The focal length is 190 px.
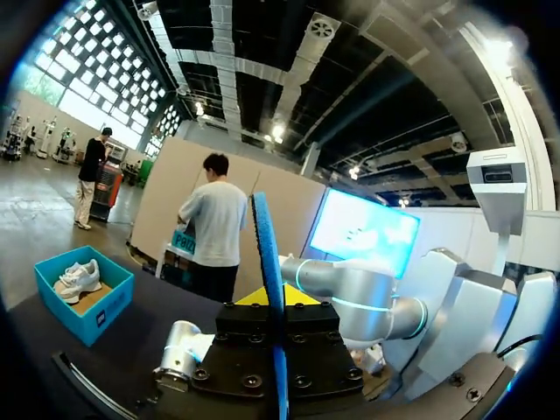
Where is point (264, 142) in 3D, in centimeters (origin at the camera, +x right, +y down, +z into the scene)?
(-56.9, -293.0, 711.7)

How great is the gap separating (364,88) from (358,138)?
2.11 metres

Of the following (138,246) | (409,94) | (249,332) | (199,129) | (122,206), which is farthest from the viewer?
(199,129)

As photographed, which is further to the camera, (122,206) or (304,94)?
(304,94)

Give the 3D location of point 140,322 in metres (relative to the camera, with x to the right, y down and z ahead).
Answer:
(-0.531, 0.416, 0.469)

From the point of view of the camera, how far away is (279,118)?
5.25 metres

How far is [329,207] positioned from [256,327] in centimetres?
193.2

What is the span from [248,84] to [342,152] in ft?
12.86

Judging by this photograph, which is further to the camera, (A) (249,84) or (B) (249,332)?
(A) (249,84)

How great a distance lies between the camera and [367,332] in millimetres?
269

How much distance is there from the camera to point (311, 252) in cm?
215.9

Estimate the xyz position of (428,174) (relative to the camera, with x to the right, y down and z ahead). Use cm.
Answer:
(479.1, -127.3, 439.5)

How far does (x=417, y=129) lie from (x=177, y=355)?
536.5 cm

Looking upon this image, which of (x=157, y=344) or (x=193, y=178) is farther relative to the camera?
(x=193, y=178)

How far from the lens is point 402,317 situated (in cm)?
30.7

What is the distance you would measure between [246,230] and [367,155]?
209.47 inches

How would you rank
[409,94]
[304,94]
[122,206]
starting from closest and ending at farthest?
[409,94]
[122,206]
[304,94]

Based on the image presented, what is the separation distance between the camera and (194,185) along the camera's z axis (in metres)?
2.18

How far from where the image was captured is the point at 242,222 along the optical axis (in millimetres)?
1771

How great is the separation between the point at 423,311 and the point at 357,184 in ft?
24.80

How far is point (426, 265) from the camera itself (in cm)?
39.6

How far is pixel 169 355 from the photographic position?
1.025 feet

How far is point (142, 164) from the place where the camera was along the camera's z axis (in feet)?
15.73
